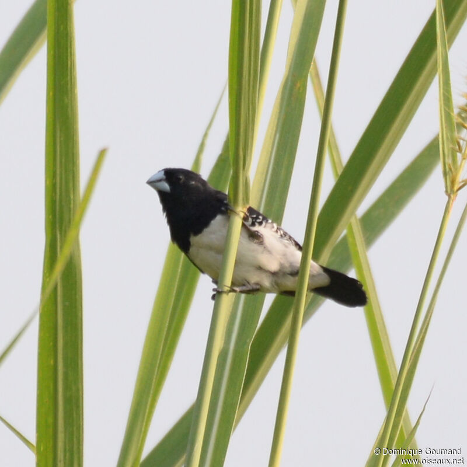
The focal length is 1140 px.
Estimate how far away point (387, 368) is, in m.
0.337
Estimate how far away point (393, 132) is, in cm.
31.2
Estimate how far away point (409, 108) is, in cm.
31.4
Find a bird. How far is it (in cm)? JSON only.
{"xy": [255, 241], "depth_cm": 42.4}
